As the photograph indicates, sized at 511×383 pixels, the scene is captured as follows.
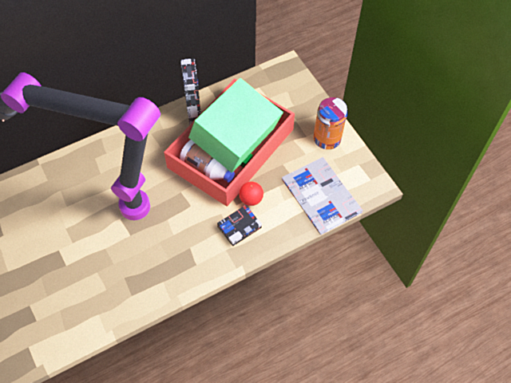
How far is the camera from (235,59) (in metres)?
2.31

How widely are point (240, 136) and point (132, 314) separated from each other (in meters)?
0.50

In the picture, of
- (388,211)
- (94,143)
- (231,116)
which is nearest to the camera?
(231,116)

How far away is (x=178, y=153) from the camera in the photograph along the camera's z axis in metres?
1.79

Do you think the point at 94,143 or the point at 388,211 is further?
the point at 388,211

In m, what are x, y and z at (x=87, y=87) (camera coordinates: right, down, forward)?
(-0.510, -0.316, 2.049)

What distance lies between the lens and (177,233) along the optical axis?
169.6cm

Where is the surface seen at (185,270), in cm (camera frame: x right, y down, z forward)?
(-17.0, 19.4, 164.5)

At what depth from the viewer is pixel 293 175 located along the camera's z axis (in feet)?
5.81

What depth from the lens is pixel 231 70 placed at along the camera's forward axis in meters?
2.35

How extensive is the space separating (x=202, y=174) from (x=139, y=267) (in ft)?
0.91

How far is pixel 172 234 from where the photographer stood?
1694 mm

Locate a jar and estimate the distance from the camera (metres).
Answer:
(330, 123), 1.717 metres

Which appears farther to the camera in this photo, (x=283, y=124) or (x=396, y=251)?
(x=396, y=251)

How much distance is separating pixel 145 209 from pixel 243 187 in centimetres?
25.1

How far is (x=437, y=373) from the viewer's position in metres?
2.46

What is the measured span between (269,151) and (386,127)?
581 millimetres

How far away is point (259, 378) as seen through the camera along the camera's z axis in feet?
8.02
